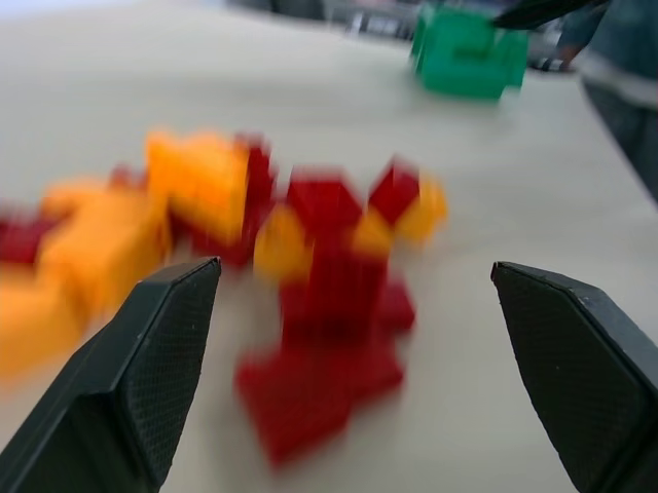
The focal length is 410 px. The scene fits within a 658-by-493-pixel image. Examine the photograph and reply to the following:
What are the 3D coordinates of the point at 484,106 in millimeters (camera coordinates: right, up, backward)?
(174, 160, -452)

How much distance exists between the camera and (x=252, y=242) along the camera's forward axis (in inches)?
7.27

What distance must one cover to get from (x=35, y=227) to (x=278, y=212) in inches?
3.93

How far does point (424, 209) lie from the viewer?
0.704 feet

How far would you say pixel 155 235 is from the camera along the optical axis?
179 millimetres

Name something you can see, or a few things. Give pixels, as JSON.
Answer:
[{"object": "bin", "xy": [468, 52]}]

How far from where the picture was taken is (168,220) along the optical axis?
0.188m

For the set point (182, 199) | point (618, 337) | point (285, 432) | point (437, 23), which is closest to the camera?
point (618, 337)

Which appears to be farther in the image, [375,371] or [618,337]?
[375,371]

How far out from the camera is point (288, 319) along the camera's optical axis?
0.160 meters

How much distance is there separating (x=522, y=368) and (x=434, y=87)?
0.446 metres

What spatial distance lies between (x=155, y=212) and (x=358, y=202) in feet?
0.307

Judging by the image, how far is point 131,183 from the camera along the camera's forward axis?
0.193 m

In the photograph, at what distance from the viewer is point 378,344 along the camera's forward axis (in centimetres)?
16.3

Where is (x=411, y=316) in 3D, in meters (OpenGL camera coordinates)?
(0.036, -0.030, -0.175)

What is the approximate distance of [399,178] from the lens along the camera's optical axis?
0.219m

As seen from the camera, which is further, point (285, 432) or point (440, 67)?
point (440, 67)

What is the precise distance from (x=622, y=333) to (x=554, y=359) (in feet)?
0.046
